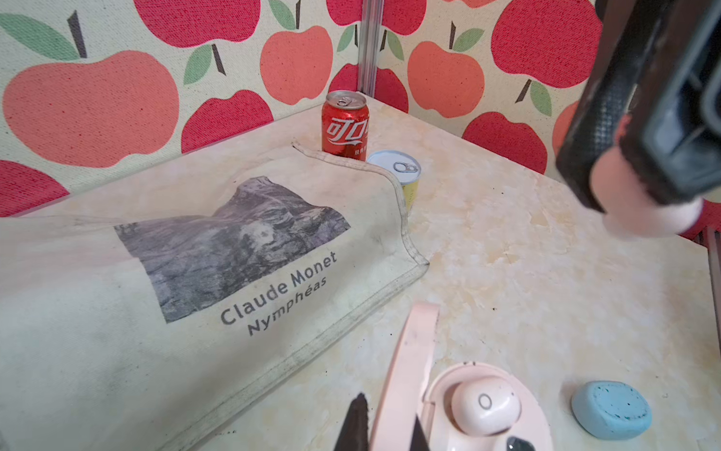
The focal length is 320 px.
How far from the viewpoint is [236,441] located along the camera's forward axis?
0.249 m

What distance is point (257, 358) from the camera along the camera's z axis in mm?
263

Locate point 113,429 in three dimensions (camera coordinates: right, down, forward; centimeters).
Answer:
(-15.2, 11.9, 21.0)

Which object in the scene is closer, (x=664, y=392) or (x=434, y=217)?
(x=664, y=392)

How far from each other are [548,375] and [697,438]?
0.132 m

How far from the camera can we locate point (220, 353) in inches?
9.43

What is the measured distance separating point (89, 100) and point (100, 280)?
33.1 cm

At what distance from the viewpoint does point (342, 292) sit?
32.4 cm

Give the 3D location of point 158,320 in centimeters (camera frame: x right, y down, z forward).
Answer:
(-13.5, 6.0, 22.8)

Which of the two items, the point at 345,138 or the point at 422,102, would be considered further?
the point at 422,102

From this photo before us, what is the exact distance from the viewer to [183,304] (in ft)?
0.791

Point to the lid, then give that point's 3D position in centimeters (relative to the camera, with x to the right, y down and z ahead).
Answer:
(412, 361), at (1.5, 3.5, 8.8)

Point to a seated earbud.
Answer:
[485,403]

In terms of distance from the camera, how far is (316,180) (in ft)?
1.322

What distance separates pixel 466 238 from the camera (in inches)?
17.16

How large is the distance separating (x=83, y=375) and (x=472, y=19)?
724mm

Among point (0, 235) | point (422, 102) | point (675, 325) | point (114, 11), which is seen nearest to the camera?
point (0, 235)

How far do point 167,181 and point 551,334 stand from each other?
0.515 meters

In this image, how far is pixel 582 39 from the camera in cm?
51.6
